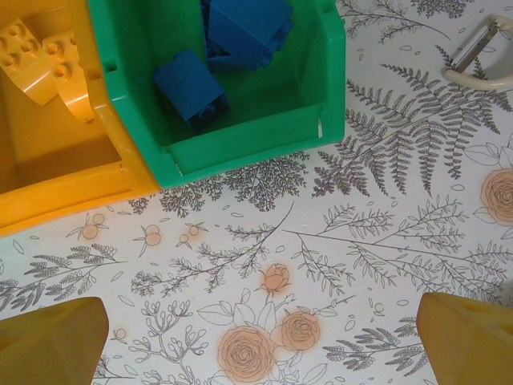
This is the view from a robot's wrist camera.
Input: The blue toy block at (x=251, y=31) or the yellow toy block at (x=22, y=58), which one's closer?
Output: the blue toy block
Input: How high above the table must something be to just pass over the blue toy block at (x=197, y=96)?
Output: approx. 36 mm
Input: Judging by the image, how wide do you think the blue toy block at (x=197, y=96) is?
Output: approx. 31 mm
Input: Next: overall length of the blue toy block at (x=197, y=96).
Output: approx. 47 mm
